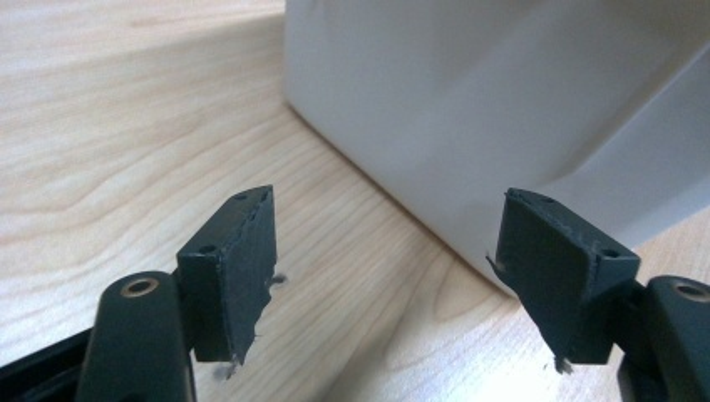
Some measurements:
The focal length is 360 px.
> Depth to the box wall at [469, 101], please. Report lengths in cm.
11.2 centimetres
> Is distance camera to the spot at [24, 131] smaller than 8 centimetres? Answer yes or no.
no
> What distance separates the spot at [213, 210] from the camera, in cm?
14.6 centimetres
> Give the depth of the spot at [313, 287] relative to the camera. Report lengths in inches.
5.3 inches
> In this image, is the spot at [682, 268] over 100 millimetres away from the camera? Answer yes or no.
yes
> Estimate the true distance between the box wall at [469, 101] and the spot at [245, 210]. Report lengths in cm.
7.5 centimetres
